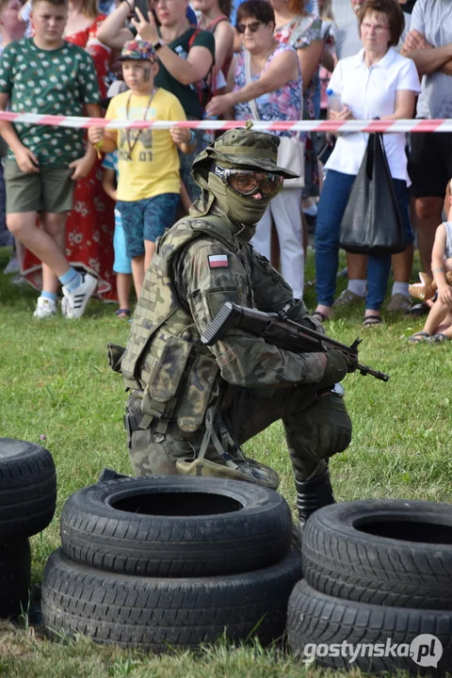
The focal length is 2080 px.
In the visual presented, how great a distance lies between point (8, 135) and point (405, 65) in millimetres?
3915

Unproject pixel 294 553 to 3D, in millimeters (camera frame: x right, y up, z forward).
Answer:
(240, -753, 7297)

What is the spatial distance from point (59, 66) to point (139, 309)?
9.95 m

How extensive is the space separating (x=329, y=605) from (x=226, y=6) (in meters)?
13.7

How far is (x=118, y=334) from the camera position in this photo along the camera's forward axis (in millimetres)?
17297

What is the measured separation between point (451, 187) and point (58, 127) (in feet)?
14.1

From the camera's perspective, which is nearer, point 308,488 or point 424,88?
point 308,488

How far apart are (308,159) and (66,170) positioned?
2.55m

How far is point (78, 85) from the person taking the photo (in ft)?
61.5

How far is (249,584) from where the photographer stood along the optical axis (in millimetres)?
6668

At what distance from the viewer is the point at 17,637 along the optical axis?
6902mm

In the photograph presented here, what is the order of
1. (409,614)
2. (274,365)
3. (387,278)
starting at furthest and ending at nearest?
(387,278), (274,365), (409,614)

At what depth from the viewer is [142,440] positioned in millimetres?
8617

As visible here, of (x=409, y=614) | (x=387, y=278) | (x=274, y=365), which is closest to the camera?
(x=409, y=614)

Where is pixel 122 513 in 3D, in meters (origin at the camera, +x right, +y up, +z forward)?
(-0.33, -0.57, 6.73)

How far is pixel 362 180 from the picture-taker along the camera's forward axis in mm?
16312

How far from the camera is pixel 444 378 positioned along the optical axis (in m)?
14.0

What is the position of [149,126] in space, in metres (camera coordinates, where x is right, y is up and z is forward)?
(-0.64, 1.78, 17.44)

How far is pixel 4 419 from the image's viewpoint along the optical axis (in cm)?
1284

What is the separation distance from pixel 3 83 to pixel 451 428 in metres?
7.90

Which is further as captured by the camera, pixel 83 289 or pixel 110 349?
pixel 83 289

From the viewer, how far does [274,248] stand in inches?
758
